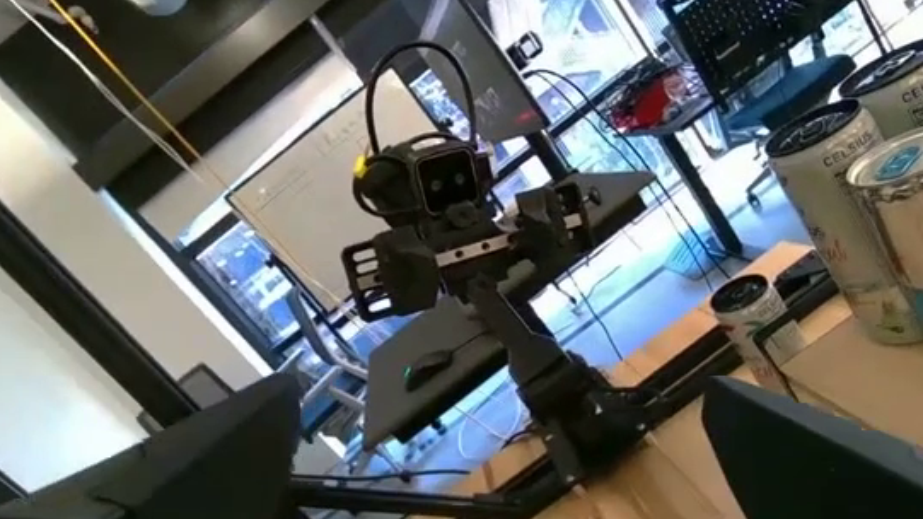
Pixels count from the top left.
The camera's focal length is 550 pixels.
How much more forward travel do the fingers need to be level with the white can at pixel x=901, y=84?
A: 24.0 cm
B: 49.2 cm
A: 24.0 cm

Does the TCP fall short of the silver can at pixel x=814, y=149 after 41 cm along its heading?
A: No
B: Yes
A: No

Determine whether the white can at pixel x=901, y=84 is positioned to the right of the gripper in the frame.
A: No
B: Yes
B: Yes

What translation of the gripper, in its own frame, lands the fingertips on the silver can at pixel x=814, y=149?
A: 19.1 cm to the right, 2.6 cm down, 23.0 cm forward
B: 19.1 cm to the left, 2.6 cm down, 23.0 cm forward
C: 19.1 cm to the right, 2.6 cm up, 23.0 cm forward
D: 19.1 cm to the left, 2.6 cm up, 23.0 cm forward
C: 19.1 cm to the right, 2.6 cm up, 23.0 cm forward

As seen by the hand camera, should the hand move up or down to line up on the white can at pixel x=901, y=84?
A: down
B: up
B: up

